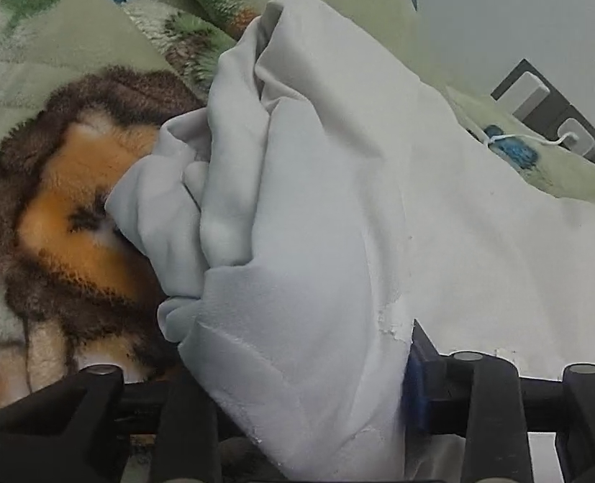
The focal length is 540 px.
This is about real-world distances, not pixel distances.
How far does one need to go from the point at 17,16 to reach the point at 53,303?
0.17 m

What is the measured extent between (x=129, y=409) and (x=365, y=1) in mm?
293

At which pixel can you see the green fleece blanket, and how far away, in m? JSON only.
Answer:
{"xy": [0, 80], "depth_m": 0.242}

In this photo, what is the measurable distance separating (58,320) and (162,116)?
9.5cm

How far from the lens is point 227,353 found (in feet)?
0.32

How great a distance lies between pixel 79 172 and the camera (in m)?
0.21

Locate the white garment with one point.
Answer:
(338,210)

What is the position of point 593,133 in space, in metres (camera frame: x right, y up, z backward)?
(0.331, 0.119, -0.527)

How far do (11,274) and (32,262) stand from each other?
0.038 ft

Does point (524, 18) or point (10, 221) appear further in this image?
point (524, 18)

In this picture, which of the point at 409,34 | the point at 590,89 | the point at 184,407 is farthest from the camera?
the point at 590,89

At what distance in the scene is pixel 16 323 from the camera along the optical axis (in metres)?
0.20

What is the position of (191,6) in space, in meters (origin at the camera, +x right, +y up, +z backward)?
(-0.068, 0.144, -0.305)

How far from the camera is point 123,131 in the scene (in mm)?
214

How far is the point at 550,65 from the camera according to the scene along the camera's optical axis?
0.57m

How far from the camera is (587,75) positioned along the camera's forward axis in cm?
54.0

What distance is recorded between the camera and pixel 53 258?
20.0 cm

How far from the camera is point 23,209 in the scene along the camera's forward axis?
0.21 m

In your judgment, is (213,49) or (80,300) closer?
(80,300)
